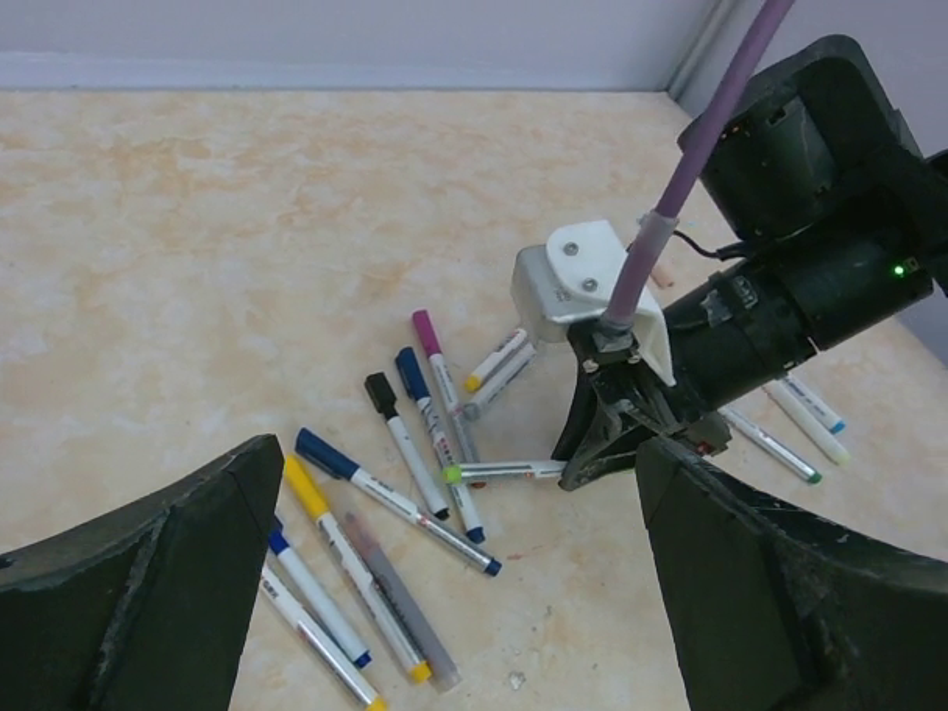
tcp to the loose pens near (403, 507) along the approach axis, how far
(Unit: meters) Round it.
~0.09 m
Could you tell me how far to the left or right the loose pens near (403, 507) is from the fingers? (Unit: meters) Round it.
0.03 m to the left
